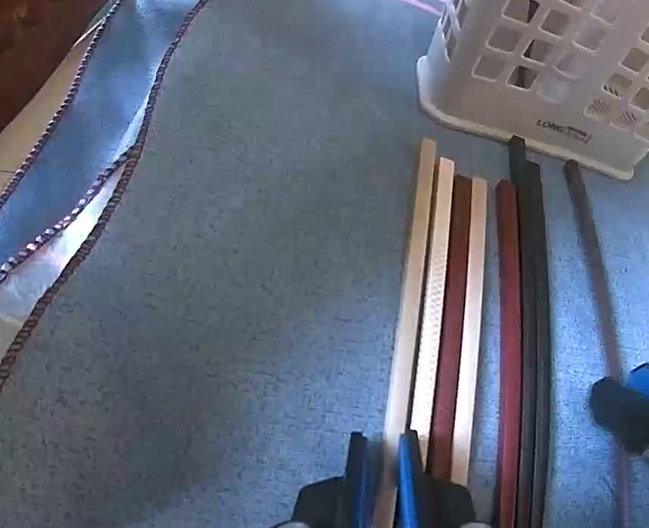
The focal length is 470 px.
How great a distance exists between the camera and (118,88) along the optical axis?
0.569 ft

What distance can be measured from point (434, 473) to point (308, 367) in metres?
0.046

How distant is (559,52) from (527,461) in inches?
6.41

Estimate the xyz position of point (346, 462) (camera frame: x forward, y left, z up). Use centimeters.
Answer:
(10.2, -0.5, -4.7)

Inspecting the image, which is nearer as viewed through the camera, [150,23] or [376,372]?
[376,372]

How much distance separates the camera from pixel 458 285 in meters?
0.149

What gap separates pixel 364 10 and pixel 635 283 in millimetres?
192

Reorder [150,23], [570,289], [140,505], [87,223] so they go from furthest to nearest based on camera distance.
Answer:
[150,23] > [570,289] > [87,223] > [140,505]

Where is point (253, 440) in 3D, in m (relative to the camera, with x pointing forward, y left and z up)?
(0.111, 0.019, -0.044)

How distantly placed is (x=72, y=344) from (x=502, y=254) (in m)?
0.143

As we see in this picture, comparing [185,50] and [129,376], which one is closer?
[129,376]

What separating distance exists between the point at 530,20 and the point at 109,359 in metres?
0.189

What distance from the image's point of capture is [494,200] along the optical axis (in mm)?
178

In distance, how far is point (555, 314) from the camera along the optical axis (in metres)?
0.151

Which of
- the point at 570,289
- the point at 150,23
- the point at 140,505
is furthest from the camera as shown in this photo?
the point at 150,23

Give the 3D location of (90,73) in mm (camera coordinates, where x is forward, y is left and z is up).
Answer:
(171, 103, 85)

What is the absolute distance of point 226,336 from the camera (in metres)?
0.123

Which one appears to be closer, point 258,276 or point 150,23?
point 258,276

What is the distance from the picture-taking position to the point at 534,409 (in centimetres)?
12.8

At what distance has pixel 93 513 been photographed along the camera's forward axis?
0.086m

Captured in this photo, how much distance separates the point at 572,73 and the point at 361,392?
0.531 ft

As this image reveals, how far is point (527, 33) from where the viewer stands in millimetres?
159

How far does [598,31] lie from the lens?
0.149m
